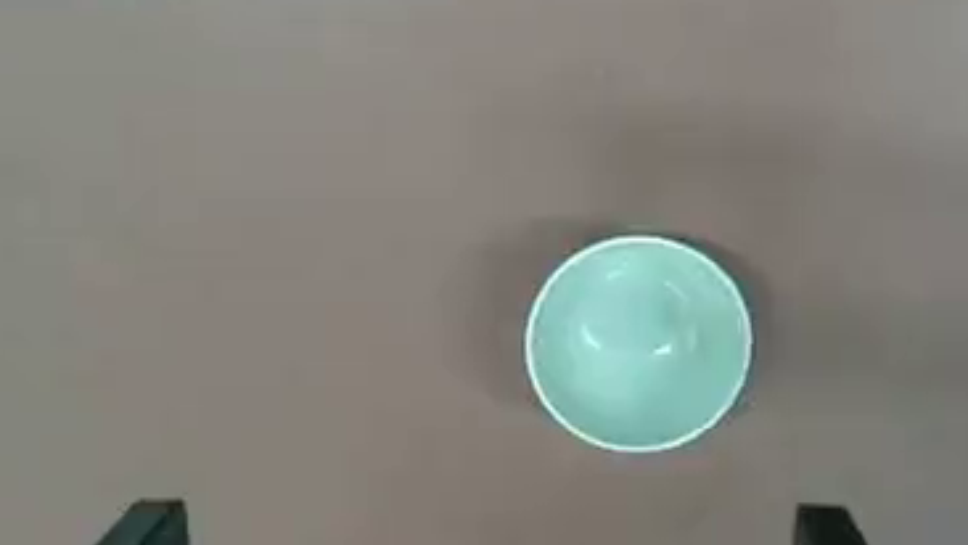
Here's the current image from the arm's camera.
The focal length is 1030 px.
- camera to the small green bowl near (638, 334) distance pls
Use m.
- 0.586 m
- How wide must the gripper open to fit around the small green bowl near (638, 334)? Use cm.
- 12.4 cm
